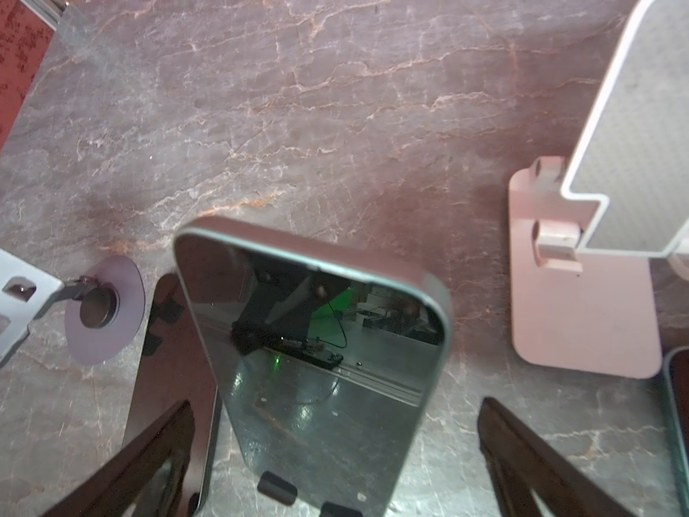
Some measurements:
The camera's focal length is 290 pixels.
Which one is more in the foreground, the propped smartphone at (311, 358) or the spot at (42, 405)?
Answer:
the propped smartphone at (311, 358)
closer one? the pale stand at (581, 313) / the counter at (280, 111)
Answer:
the pale stand
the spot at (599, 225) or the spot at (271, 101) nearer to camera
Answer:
the spot at (599, 225)
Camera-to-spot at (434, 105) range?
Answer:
8.7 in
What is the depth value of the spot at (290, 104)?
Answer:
9.9 in
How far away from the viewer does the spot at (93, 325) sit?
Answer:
9.2 in
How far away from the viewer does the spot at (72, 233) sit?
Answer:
10.7 in
